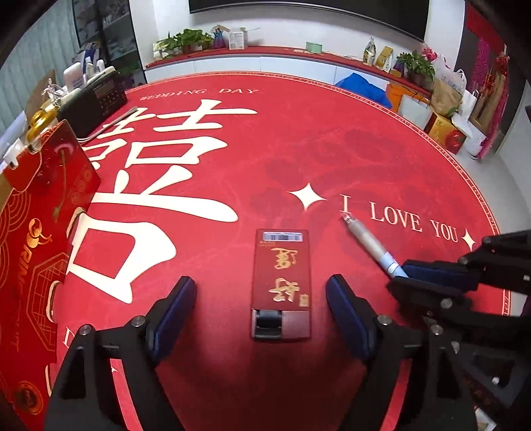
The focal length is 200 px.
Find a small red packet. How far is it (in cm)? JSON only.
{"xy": [281, 306], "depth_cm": 10.6}
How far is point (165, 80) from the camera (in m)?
0.371
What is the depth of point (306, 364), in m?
0.095
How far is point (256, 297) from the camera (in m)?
0.109
